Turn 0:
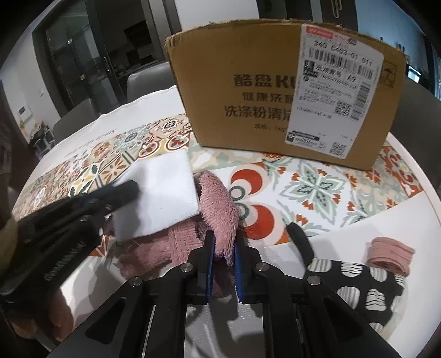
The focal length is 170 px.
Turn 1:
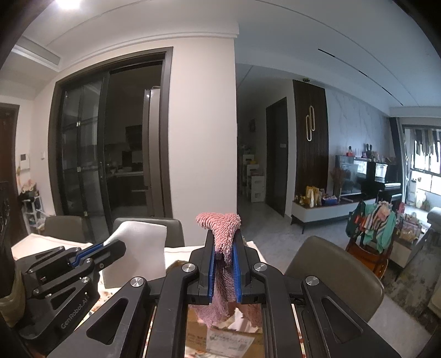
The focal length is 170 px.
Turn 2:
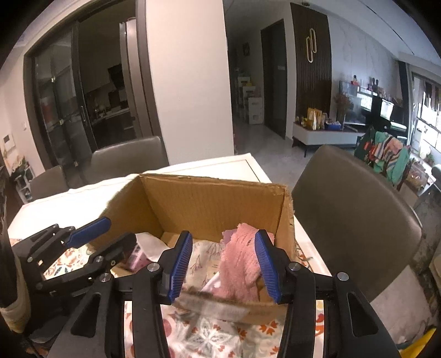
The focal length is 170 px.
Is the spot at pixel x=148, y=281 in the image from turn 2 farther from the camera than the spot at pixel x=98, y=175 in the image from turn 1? Nope
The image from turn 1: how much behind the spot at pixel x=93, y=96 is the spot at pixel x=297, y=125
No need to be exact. 102 centimeters
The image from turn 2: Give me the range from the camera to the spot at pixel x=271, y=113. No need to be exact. 292 centimeters
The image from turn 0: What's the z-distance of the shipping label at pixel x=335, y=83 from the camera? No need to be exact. 10 centimeters
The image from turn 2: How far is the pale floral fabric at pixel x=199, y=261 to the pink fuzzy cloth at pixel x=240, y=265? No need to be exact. 5 centimeters
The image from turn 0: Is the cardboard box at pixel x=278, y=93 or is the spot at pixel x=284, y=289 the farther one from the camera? The cardboard box at pixel x=278, y=93
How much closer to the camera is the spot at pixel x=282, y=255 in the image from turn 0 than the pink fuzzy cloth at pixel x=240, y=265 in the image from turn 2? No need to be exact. 9 centimeters
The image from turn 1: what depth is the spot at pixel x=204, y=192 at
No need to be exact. 149 centimeters
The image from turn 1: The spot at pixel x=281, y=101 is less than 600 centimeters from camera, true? Yep
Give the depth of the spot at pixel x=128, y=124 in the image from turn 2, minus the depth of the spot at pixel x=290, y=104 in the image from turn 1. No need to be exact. 50 centimeters
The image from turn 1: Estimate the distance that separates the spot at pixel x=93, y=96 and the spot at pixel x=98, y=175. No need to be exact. 89 centimeters
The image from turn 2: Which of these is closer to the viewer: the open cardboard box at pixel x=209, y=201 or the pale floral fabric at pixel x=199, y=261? The pale floral fabric
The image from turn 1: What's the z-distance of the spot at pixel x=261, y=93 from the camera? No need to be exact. 295 centimeters
